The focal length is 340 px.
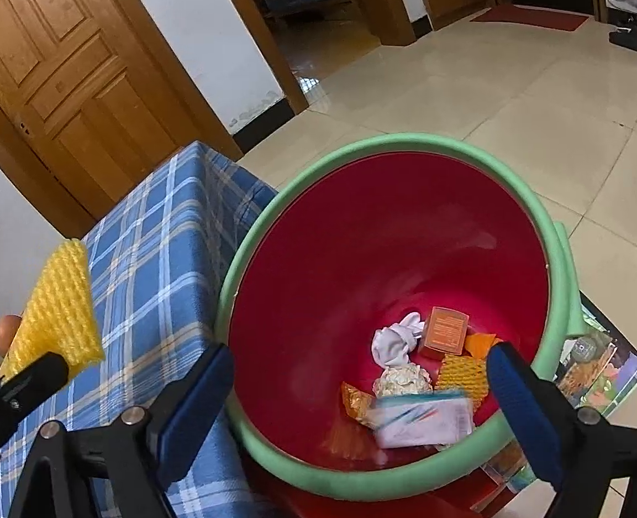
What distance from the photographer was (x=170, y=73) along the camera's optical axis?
4.206 feet

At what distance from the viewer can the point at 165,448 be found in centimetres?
6.6

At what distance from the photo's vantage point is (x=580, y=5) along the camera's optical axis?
1263 millimetres

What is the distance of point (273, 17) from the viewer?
3.813m

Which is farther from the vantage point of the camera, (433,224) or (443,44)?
(443,44)

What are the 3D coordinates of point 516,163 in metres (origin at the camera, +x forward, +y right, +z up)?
(0.862, 0.588, 0.287)

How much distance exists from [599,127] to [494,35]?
1.131m

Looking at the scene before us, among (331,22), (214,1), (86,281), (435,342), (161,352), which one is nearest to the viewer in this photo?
(86,281)

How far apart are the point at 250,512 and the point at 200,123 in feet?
5.454

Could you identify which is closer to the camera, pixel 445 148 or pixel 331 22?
pixel 445 148

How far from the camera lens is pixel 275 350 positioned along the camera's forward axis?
0.295 metres

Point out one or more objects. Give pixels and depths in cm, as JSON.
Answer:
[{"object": "orange box", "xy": [446, 333], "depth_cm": 35.0}, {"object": "wrapper", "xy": [421, 418], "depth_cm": 29.9}, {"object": "white sock", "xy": [398, 338], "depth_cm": 37.9}]

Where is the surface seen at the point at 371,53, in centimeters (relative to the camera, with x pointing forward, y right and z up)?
(192.1, 31.4, 134.8)

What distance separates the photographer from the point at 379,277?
368mm

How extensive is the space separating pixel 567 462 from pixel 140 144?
1941 millimetres

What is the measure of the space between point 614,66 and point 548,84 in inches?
17.29

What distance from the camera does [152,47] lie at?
3.833 ft

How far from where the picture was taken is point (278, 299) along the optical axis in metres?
0.306
